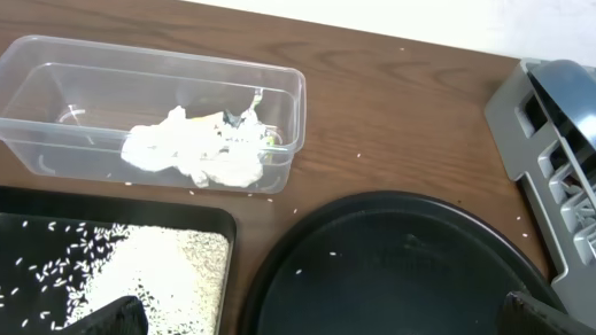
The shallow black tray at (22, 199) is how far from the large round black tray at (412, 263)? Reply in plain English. Roughly 422 millimetres.
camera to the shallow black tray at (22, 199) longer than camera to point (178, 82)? No.
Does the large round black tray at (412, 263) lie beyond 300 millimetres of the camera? Yes.
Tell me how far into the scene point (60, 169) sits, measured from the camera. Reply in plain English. The depth is 433 millimetres.
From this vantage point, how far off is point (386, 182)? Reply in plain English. Point (386, 182) sits about 493 millimetres away.
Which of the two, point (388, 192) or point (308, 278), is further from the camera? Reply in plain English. Point (388, 192) is the more distant one.
